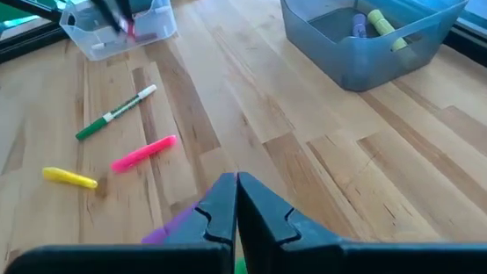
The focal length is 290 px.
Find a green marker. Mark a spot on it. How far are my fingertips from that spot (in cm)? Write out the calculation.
Where the fingertips would meet: pixel (238, 184), depth ≈ 10.9 cm
Green marker: pixel (128, 104), depth ≈ 42.6 cm
Forward = object depth − fingertip depth = 42.6 − 10.9 = 31.7 cm
Right of the fingertips ≈ -13.2 cm
Down from the fingertips ≈ -6.4 cm
Total distance = √(forward² + right² + down²) = √(31.7² + (-13.2)² + (-6.4)²) = 34.9 cm
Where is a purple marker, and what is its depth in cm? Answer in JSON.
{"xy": [359, 19], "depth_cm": 40.7}
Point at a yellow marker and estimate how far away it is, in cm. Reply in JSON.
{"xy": [56, 174], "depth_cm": 36.2}
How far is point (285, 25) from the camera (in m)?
0.435
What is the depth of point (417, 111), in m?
0.312
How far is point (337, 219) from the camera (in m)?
0.260
